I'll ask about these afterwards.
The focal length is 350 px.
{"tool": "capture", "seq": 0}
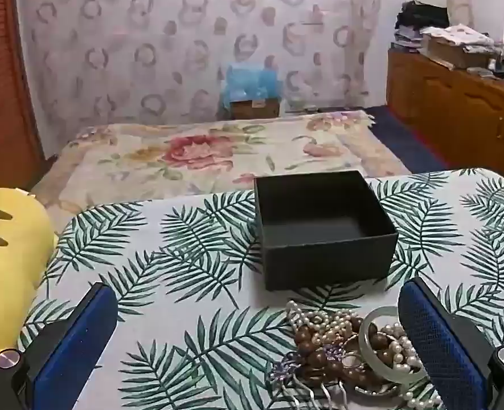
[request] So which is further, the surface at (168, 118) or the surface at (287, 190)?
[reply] surface at (168, 118)
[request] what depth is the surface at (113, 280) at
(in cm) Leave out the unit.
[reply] 35.1
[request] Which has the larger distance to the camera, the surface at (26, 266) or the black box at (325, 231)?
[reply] surface at (26, 266)
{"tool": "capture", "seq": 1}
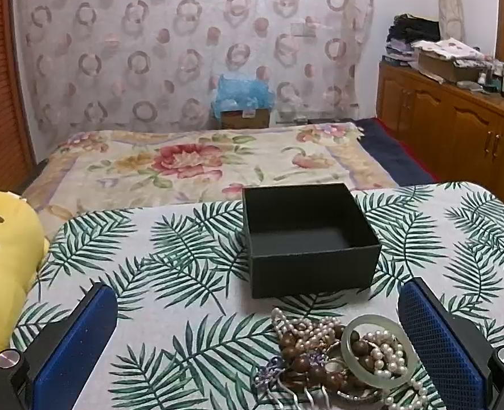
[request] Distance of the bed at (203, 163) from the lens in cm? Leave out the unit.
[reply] 129.3
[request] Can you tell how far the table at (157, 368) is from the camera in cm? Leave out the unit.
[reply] 27.2
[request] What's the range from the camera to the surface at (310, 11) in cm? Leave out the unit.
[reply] 196.8
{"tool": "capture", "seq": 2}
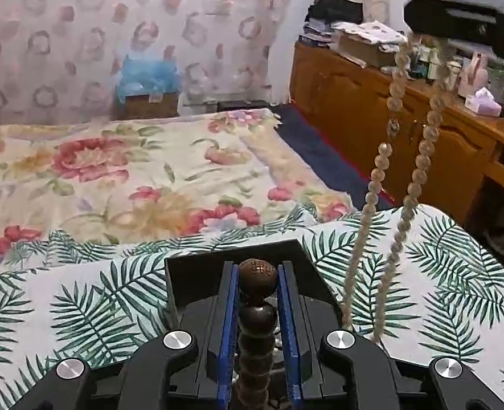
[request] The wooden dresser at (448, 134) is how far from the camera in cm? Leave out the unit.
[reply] 130.8
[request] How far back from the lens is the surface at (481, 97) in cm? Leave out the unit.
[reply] 121.2
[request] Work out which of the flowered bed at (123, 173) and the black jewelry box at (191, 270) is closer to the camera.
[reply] black jewelry box
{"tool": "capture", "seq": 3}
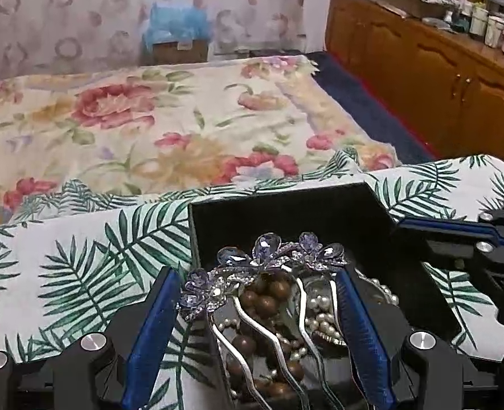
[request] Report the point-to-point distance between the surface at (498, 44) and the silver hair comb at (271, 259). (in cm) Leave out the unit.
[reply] 178.6
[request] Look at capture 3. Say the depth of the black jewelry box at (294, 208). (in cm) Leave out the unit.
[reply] 23.5
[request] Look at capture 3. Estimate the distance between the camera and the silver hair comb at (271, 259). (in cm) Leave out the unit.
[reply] 12.8
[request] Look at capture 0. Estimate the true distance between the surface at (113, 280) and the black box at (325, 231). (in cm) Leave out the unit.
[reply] 24.8
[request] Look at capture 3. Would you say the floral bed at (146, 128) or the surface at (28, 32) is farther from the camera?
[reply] surface at (28, 32)
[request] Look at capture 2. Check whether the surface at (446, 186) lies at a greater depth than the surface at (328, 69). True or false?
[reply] False
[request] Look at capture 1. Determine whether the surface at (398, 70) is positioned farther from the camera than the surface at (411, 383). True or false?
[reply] True
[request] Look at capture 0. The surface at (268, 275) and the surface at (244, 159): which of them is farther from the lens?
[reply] surface at (244, 159)
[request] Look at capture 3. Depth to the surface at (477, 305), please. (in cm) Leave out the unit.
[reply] 23.2
